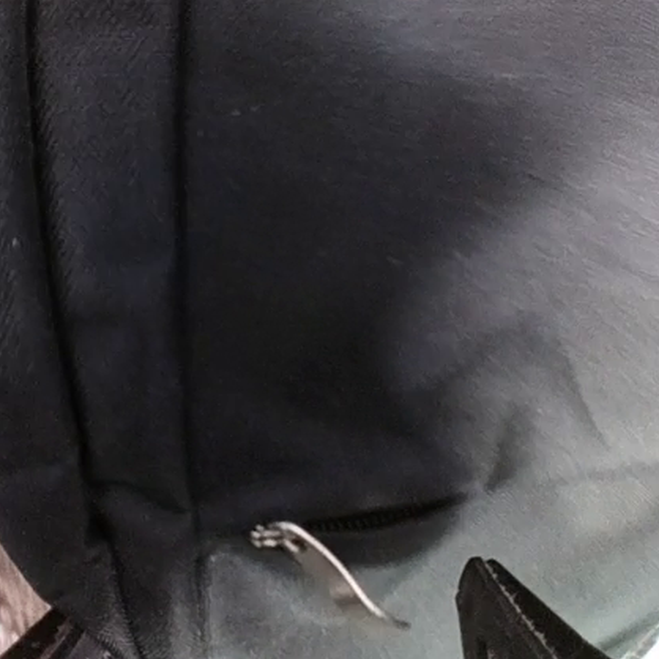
What forward distance along the approach axis separates the fingertips from the bag fabric at pixel (393, 197)? Round it.
2 inches
Work out whether, in its camera frame, the gripper shifts up or down to point straight at the bag fabric at pixel (393, 197).
up
